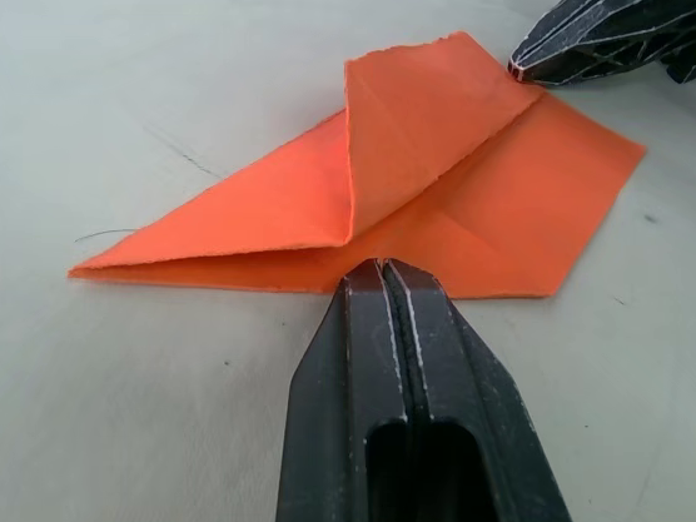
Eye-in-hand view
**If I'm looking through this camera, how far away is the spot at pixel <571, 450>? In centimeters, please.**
10.1 cm

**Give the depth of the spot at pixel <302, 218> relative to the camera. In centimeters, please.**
10.6 cm

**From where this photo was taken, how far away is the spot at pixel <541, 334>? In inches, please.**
4.4 in

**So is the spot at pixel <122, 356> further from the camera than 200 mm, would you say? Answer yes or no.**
no

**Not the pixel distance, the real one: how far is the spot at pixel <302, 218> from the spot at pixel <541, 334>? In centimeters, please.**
6.0 cm

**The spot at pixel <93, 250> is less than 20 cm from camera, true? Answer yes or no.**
yes

